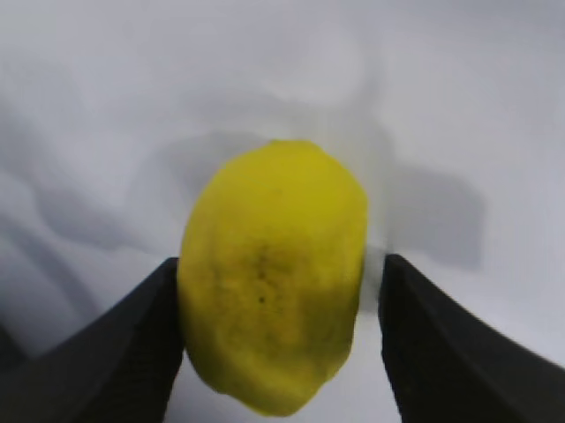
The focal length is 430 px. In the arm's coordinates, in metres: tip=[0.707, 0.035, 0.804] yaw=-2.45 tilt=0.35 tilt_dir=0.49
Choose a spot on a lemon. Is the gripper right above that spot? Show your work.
Lemon: at (274, 272)
Going straight down, the gripper lands at: (280, 286)
Offset right in the picture ≈ 0.009 m
Offset up in the picture ≈ 0.021 m
Picture right, in the arm's axes = (cos(yaw), sin(yaw)) = (cos(-2.45), sin(-2.45)) = (-0.770, -0.638)
Picture up, in the arm's axes = (-sin(yaw), cos(yaw)) = (0.638, -0.770)
Move = offset right × picture right + offset up × picture up = 0.009 × (-0.770, -0.638) + 0.021 × (0.638, -0.770) = (0.006, -0.022) m
Goal = tip + move = (0.707, 0.035) + (0.006, -0.022) = (0.713, 0.013) m
Distance to move = √(0.006² + (-0.022)²) = 0.023 m
Lined up (within 0.02 m)? 0.023 ≥ 0.02, so no
